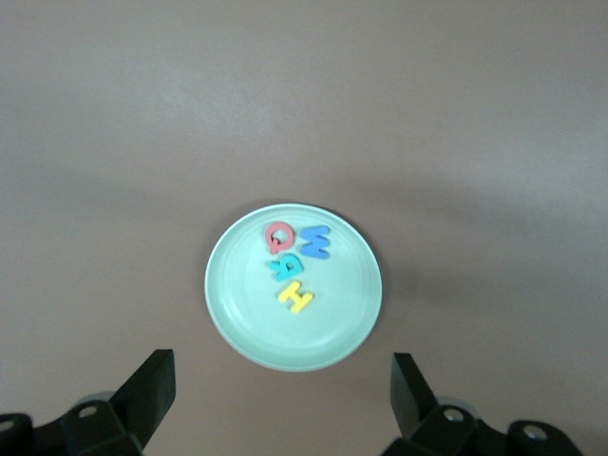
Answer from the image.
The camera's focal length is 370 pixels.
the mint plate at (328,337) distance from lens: 0.443m
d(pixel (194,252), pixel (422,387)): 0.363m
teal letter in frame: yes
